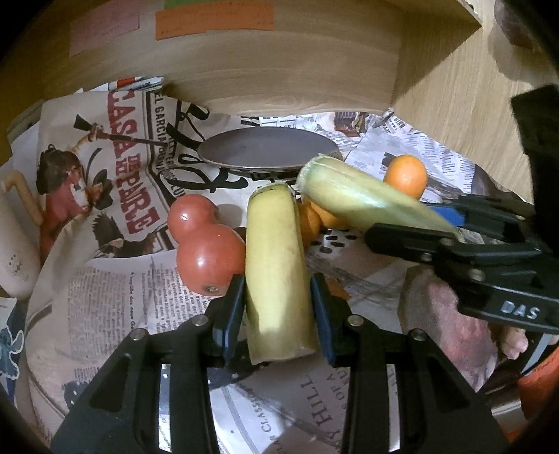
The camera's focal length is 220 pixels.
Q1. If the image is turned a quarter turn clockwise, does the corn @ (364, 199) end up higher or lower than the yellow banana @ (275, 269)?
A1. Lower.

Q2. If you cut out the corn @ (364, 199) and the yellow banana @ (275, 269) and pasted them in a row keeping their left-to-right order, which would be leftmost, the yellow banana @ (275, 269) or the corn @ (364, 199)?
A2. The yellow banana.

